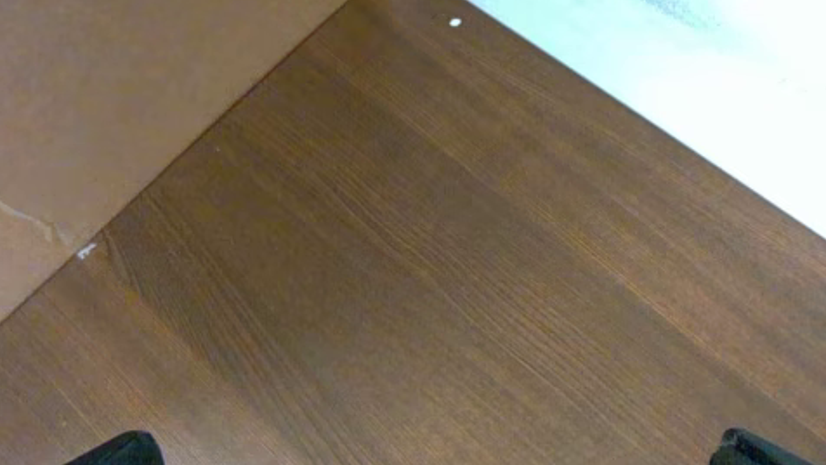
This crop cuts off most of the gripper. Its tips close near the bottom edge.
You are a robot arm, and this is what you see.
Q1. The gripper should point straight at the brown cardboard sheet at [75, 51]. How far must it move in each in-plane direction?
A1. Left by 261 millimeters; up by 31 millimeters.

Q2. Along the gripper's forward direction, how far do the fingertips have left to the brown cardboard sheet at [75, 51]?
A2. 344 millimeters.

